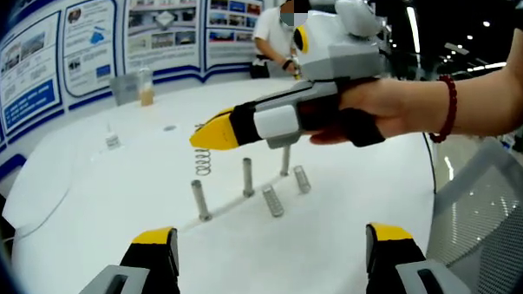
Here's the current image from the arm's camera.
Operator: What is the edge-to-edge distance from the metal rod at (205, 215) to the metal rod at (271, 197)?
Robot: 3.0 inches.
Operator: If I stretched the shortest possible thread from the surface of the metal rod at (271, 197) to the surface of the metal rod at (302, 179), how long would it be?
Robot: 1.6 inches.
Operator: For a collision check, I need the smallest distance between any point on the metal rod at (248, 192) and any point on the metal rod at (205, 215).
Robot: 2.2 inches.
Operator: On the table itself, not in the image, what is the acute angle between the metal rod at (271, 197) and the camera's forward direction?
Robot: 17°.
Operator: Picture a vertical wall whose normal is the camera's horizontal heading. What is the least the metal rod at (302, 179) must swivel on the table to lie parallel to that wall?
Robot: 81°.
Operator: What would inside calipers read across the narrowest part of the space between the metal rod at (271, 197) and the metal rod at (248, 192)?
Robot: 0.5 inches.
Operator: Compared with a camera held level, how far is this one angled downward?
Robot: 28°.
